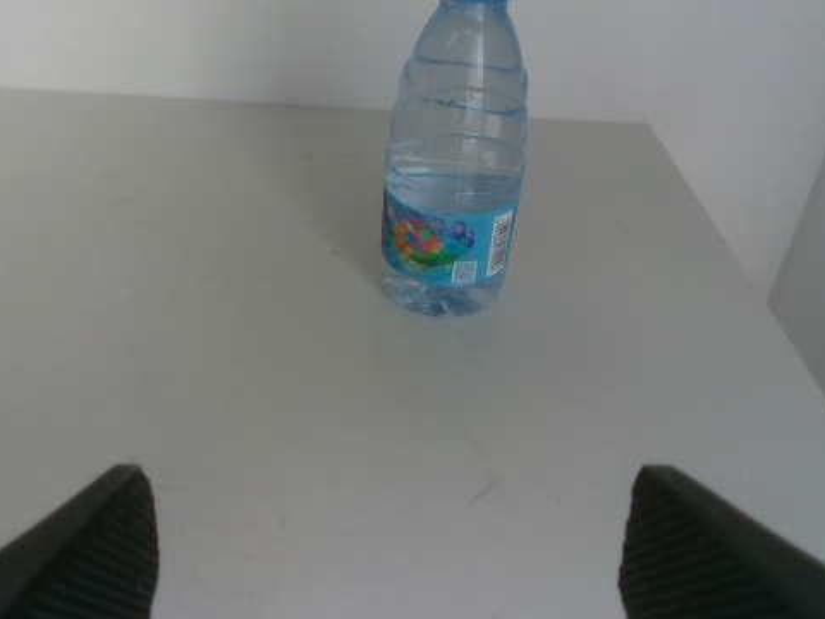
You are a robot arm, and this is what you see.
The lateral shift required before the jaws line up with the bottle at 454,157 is 3.7 cm to the right.
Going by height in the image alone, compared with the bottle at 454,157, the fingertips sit lower.
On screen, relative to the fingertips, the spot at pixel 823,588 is lower.
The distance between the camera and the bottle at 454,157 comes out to 34.3 cm.
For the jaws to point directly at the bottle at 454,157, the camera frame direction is up.
